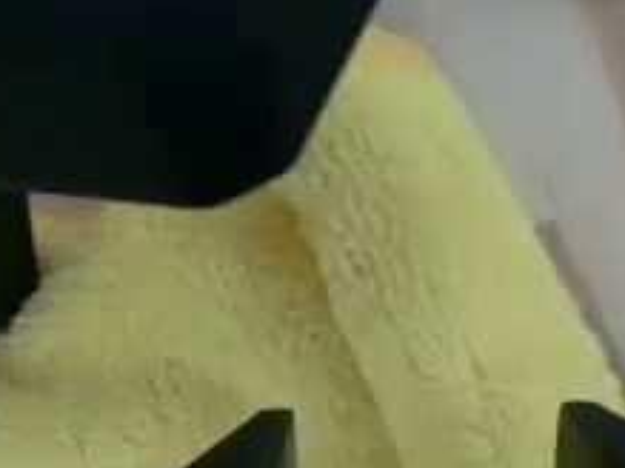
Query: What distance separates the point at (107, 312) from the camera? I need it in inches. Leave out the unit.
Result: 6.4
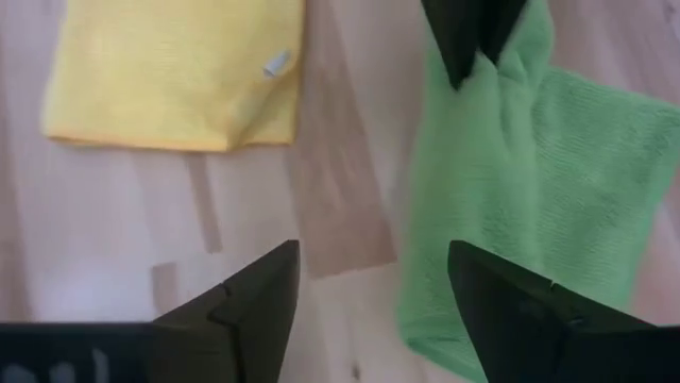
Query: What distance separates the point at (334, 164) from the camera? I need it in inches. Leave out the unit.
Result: 7.4
